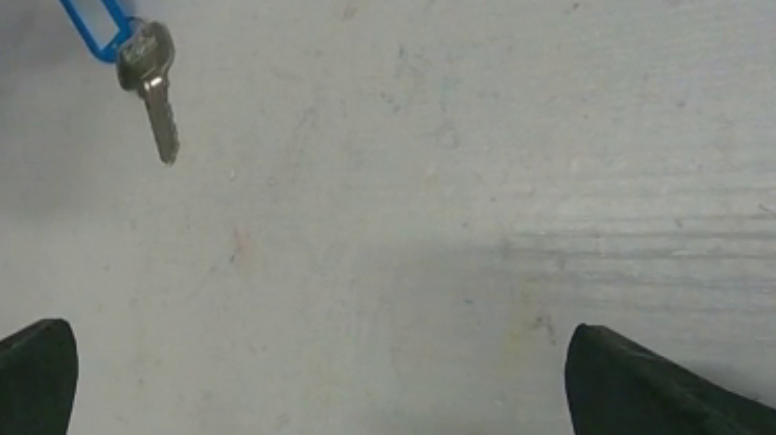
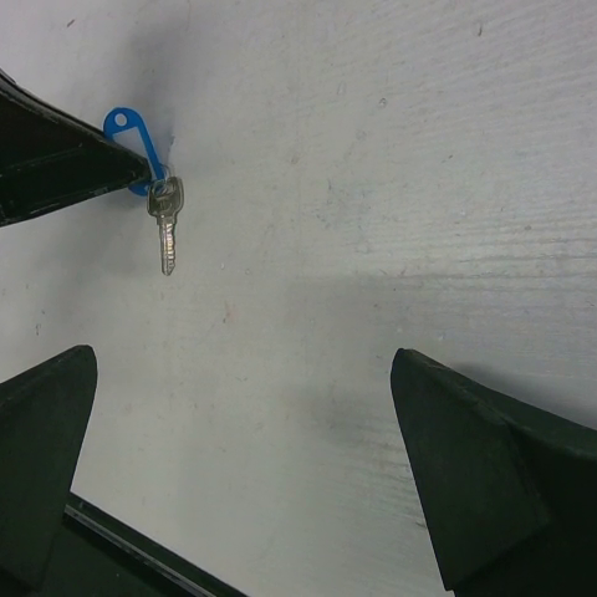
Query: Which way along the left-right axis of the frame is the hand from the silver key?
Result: right
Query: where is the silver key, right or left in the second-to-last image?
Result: left
